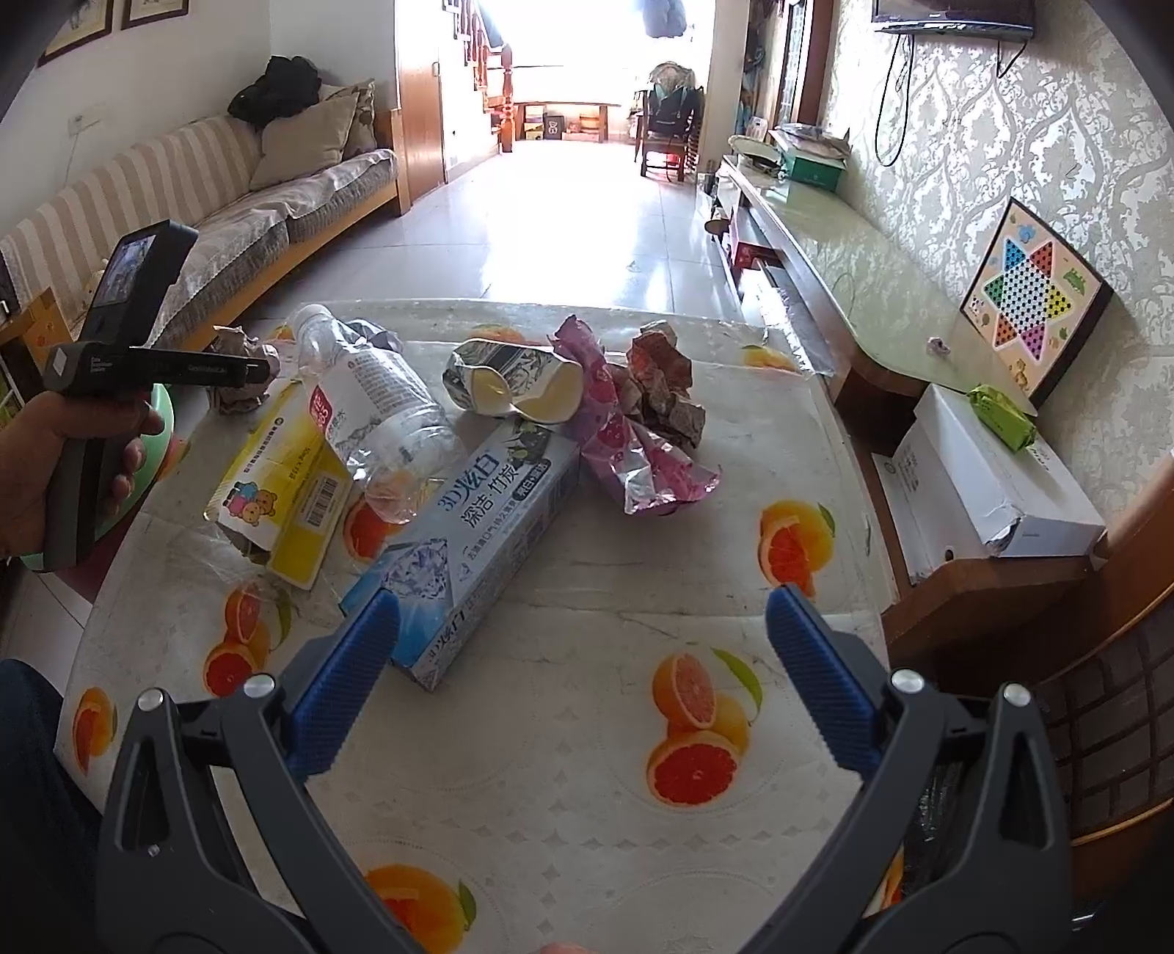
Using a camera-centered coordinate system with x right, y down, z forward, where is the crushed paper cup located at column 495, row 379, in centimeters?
(-4.9, -4.5, 24.3)
